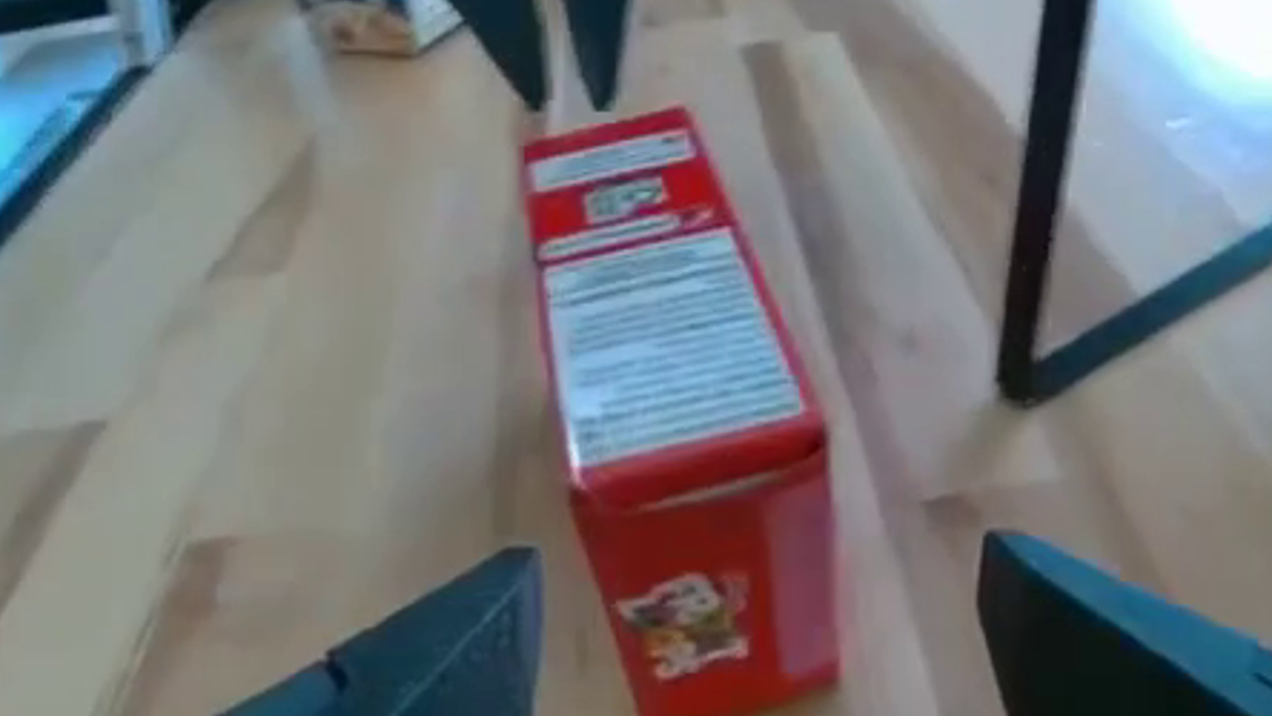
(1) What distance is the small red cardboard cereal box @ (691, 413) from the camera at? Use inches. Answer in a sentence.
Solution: The z-distance from the camera to the small red cardboard cereal box @ (691, 413) is 5.6 in.
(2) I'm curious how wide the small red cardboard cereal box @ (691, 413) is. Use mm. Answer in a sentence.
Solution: The breadth of the small red cardboard cereal box @ (691, 413) is about 38 mm.
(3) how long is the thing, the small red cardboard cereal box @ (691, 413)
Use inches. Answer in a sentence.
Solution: The object referred to as the small red cardboard cereal box @ (691, 413) is roughly 5.2 in long.
